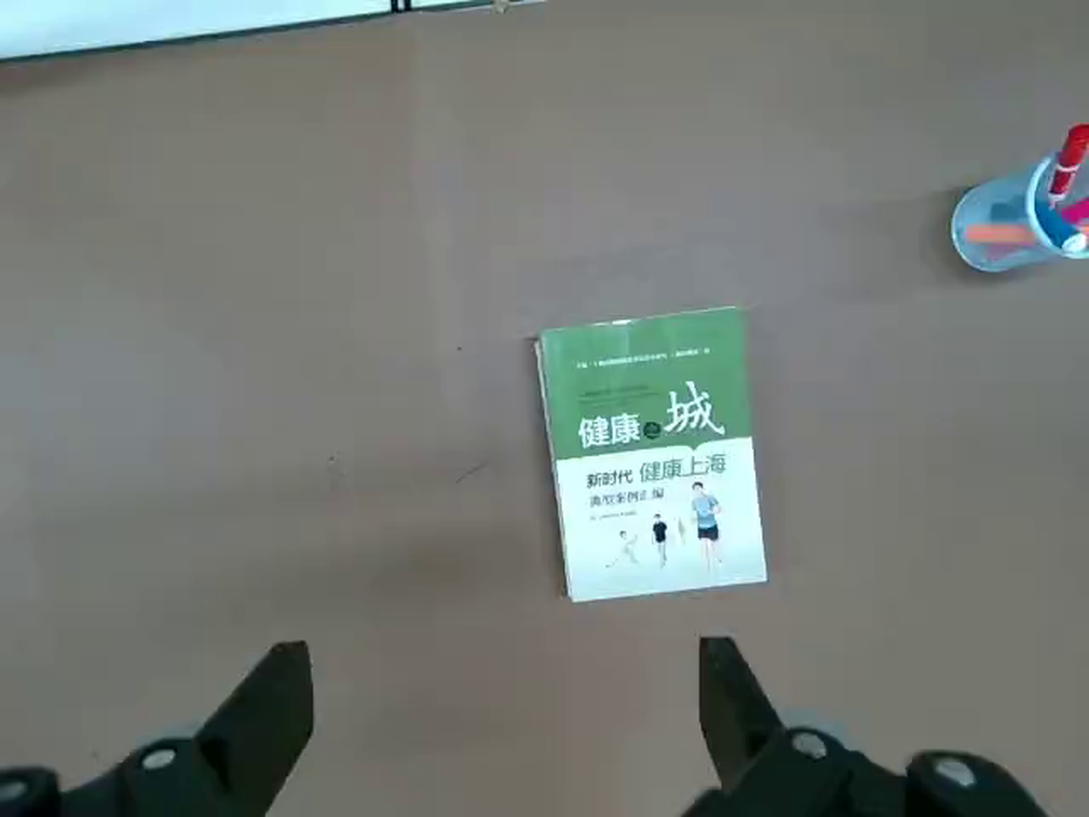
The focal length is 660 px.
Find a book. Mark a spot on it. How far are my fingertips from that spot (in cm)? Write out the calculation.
Where the fingertips would meet: at (510, 642), depth: about 15.6 cm
Book: at (649, 424), depth: about 57.1 cm
Ahead = object depth - fingertip depth = 57.1 - 15.6 = 41.5 cm
Right of the fingertips: about 9.7 cm
Down from the fingertips: about -4.3 cm
Total distance = sqrt(ahead^2 + right^2 + down^2) = sqrt(41.5^2 + 9.7^2 + (-4.3)^2) = 42.8 cm
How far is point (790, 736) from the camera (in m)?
0.098
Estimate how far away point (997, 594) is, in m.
0.627
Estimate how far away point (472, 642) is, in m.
0.619
